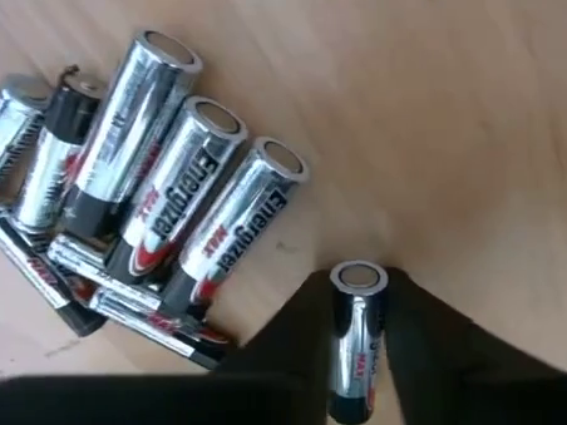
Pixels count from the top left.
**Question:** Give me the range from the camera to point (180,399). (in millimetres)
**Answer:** 35 mm.

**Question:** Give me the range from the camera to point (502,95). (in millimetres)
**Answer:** 72 mm.

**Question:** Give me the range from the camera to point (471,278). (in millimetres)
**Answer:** 92 mm.

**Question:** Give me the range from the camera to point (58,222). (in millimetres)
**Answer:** 104 mm.

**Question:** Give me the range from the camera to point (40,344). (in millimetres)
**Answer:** 139 mm.

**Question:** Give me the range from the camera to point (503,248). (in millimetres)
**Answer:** 86 mm.

